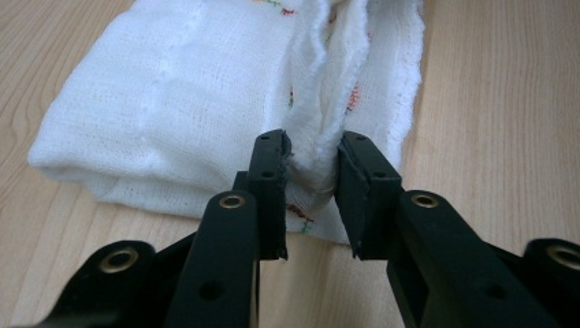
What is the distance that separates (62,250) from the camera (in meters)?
0.126

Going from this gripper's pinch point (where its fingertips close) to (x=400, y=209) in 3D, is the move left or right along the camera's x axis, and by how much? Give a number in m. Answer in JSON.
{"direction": "right", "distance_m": 0.022}

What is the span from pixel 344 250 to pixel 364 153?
0.053 meters

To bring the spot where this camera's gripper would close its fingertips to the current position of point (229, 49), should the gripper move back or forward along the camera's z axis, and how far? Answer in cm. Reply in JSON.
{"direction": "forward", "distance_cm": 2.3}

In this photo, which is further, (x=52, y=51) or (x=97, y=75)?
(x=52, y=51)

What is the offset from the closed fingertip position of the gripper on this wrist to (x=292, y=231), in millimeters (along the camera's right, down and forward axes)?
(-4, 33, 16)

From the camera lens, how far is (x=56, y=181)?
0.458ft

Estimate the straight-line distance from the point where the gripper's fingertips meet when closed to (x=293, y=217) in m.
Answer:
0.028

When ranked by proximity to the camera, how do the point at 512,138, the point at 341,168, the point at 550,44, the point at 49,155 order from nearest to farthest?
the point at 341,168 → the point at 49,155 → the point at 512,138 → the point at 550,44

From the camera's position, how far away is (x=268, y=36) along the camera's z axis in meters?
0.135

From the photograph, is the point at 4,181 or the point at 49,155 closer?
the point at 49,155

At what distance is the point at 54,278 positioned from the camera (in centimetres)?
12.2

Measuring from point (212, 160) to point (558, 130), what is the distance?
160 millimetres

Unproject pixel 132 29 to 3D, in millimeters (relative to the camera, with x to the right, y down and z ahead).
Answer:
(-72, -62, 135)

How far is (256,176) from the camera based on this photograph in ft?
0.248

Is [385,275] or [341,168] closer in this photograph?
[341,168]

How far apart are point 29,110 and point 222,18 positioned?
0.115 meters

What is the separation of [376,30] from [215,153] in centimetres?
11.2

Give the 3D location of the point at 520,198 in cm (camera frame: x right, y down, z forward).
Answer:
(10.0, 1.5, 12.7)

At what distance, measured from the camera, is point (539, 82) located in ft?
0.495

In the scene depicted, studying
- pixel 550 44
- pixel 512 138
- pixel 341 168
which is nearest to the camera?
pixel 341 168

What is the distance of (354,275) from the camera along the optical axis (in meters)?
0.118

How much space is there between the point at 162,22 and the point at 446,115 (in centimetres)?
14.2

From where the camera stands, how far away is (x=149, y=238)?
0.416ft

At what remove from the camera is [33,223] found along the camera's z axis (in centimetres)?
13.1

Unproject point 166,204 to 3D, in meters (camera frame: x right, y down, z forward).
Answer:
(-0.054, 0.017, 0.128)

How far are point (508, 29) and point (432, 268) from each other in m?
0.175
